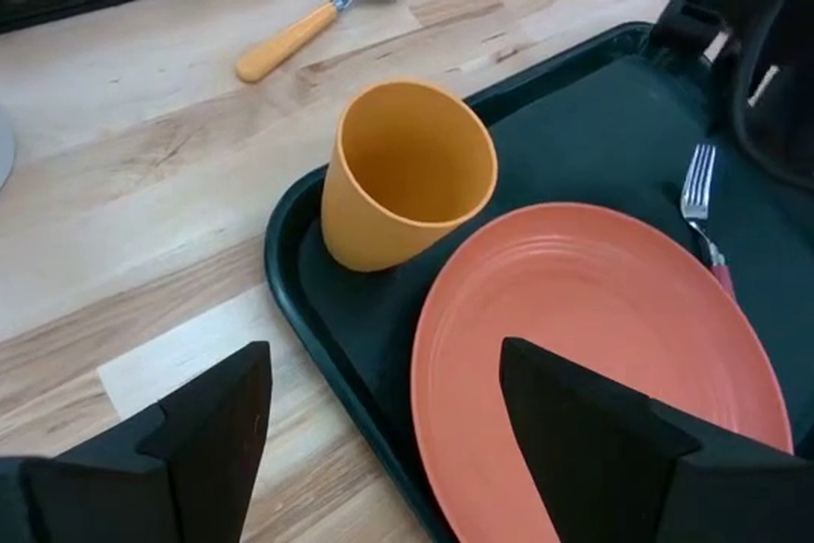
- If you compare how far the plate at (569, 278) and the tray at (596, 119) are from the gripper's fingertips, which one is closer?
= plate
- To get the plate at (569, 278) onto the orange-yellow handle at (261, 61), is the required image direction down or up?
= up
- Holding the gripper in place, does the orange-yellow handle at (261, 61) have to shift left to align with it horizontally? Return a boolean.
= False
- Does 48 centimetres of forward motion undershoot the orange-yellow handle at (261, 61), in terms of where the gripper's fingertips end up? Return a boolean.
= False
